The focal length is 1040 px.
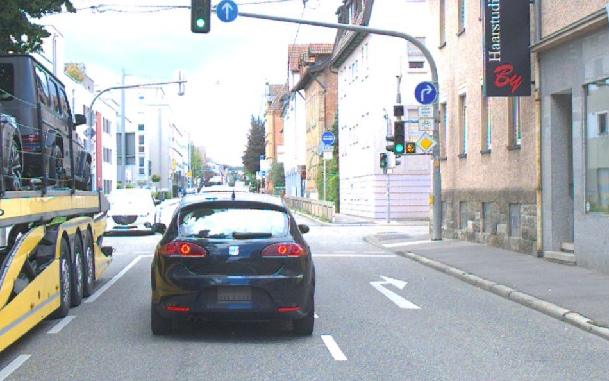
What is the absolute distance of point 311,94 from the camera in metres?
73.6

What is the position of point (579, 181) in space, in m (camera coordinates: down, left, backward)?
(-0.16, -4.72, -17.93)

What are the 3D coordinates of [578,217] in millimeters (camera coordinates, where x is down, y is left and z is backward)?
(452, -4724, -18025)

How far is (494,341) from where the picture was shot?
1069cm

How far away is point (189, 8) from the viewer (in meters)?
27.2

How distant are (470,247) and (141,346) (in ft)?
47.5

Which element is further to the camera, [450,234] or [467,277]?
[450,234]

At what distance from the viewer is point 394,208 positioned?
42951 millimetres

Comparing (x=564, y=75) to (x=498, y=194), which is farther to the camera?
(x=498, y=194)

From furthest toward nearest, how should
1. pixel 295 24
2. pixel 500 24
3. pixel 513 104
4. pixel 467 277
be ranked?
pixel 295 24, pixel 513 104, pixel 500 24, pixel 467 277

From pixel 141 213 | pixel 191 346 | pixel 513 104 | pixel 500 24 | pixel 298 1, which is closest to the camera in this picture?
pixel 191 346

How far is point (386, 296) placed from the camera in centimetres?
1494

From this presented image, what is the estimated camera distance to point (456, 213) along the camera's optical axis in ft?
90.3

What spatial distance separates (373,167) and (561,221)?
24136 mm

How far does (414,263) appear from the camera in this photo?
70.1 ft

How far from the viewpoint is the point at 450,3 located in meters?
28.1

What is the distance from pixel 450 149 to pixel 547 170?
8.64 m

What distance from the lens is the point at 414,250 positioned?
23.9 m

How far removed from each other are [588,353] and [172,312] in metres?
4.04

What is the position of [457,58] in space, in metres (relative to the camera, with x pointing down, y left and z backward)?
(-3.31, -4.02, -27.41)

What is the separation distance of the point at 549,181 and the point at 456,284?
3.68 metres

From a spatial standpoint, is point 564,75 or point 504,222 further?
point 504,222

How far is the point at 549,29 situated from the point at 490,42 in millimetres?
1185
